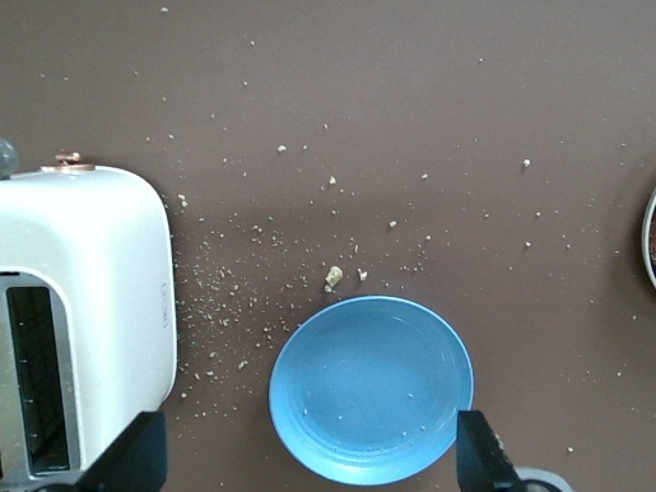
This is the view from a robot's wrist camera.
Q: How much distance separates the camera from the surface at column 506, row 194? Reply in plain English.
A: Looks like 46.6 centimetres.
Q: Order the surface at column 87, row 391 and the surface at column 156, row 108 by distance to the camera: which is closest? Reply in plain English.
A: the surface at column 87, row 391
Q: What's the camera's distance to the surface at column 464, row 371? Reply in plain English.
A: 47.9 centimetres.
Q: The surface at column 156, row 108 to the surface at column 126, row 91, how far? Reply in plain English.
A: About 2.8 centimetres apart.
Q: Compute the depth of the surface at column 126, row 91 in camera coordinates. Reply in plain English.
A: Depth: 42.8 centimetres.
